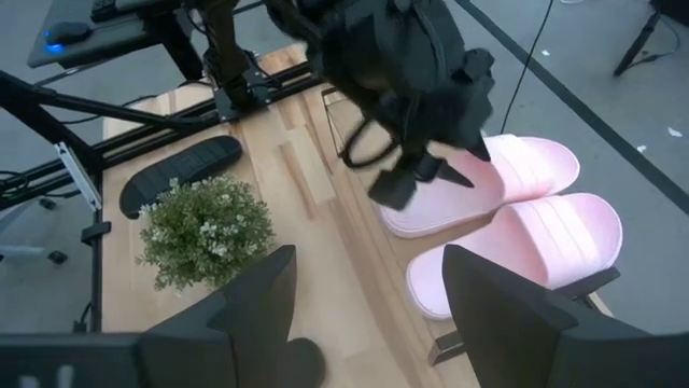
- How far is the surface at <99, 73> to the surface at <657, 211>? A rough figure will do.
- about 329 centimeters
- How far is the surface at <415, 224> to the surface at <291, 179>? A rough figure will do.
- about 33 centimeters
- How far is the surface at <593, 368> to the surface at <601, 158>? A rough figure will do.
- about 188 centimeters
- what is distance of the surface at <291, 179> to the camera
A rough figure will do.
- about 70 centimeters
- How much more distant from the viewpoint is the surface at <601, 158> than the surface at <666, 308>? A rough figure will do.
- about 33 centimeters
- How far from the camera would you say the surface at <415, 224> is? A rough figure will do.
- about 44 centimeters
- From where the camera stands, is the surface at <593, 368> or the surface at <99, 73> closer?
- the surface at <593, 368>
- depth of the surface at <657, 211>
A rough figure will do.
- about 139 centimeters
